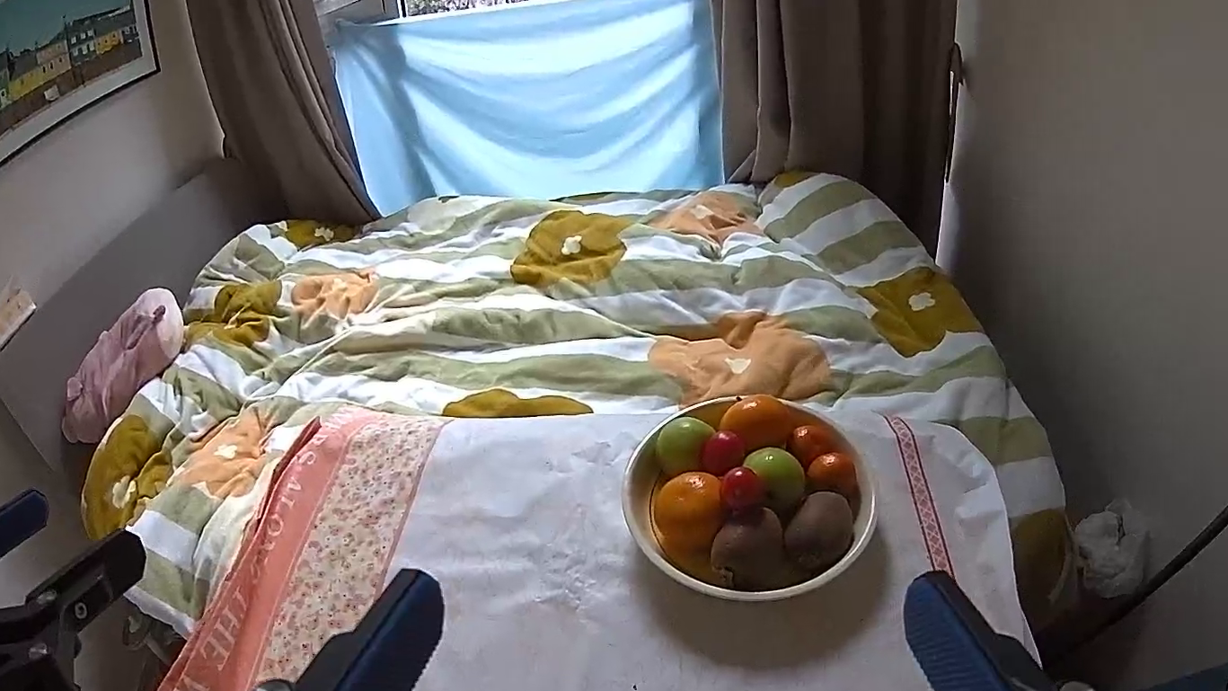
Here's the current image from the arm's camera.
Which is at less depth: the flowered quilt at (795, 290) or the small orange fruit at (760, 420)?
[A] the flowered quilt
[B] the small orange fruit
[B]
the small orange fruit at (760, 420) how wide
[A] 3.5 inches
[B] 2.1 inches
[B]
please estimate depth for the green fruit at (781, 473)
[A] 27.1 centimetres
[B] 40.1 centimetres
[B]
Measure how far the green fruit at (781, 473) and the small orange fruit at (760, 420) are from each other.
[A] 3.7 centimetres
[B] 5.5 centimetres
[B]
